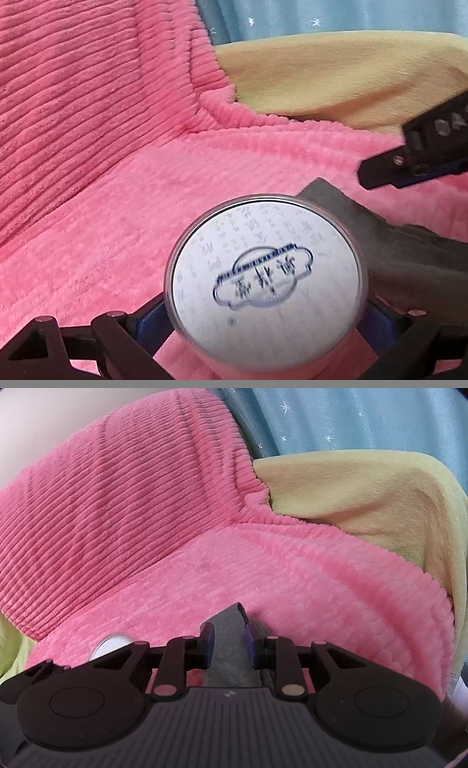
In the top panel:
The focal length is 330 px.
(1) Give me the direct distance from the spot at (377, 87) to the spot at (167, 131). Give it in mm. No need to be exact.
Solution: Approximately 353 millimeters.
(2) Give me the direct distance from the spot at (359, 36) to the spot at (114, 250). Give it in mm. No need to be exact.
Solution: Approximately 423 millimeters.
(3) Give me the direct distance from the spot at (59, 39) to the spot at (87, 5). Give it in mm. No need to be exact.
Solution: Approximately 78 millimeters.
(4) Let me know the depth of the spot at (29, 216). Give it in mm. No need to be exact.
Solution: It's roughly 387 millimeters from the lens.
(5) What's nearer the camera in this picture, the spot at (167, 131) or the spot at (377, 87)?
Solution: The spot at (377, 87) is closer to the camera.
